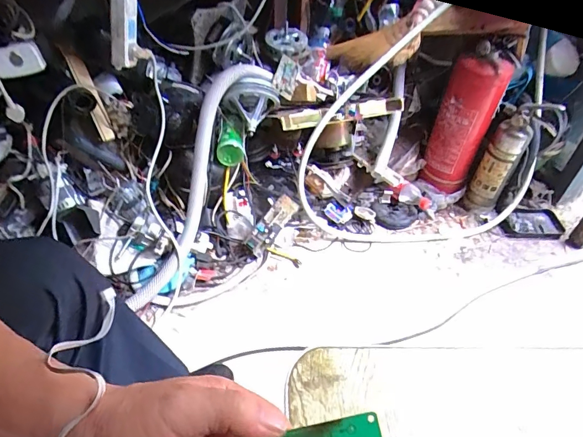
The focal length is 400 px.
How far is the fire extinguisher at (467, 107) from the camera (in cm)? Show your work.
Edge pixels: (490, 43), (429, 184)
Actual size ≈ 43.7 cm
Size in the image = √((490 - 429)² + (184 - 43)²) = 154 px
Distance = focal length × actual size / size in the image = 400 × 43.7 / 154 = 113.5 cm
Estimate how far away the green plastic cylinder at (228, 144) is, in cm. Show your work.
Edge pixels: (231, 123), (225, 166)
Actual size ≈ 11.4 cm
Size in the image = √((231 - 225)² + (166 - 123)²) = 43 px
Distance = focal length × actual size / size in the image = 400 × 11.4 / 43 = 106.0 cm
